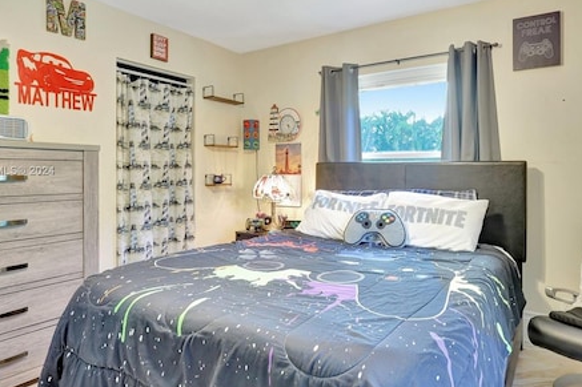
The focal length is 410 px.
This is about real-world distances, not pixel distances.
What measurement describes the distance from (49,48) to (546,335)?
3.53m

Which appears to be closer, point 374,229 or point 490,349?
point 490,349

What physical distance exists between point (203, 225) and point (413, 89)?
7.62 ft

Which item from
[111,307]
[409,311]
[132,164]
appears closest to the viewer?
[409,311]

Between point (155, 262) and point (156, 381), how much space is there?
78cm

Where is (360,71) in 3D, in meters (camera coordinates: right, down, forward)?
(0.62, -1.10, 3.55)

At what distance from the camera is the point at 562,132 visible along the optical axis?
106 inches

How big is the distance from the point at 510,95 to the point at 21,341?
3506 millimetres

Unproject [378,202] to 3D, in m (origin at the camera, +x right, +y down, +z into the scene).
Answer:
(0.64, 0.06, 2.90)

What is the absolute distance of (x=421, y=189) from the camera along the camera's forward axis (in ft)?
10.1

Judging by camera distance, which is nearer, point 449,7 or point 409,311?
point 409,311

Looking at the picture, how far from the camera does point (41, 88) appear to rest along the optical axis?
281 cm

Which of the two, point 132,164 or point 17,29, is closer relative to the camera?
point 17,29

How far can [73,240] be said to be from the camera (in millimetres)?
2590

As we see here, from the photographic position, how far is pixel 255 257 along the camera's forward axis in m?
2.25

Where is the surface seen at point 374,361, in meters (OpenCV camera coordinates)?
(0.22, 0.42, 1.05)

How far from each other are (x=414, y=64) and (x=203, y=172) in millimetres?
2183

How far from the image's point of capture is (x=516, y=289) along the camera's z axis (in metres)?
2.37

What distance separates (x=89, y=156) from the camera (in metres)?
2.64

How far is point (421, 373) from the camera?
104cm

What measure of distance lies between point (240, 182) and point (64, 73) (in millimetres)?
1957

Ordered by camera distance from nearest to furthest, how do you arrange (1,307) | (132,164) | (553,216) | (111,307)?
1. (111,307)
2. (1,307)
3. (553,216)
4. (132,164)

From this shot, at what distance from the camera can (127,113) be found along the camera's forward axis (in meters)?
3.33
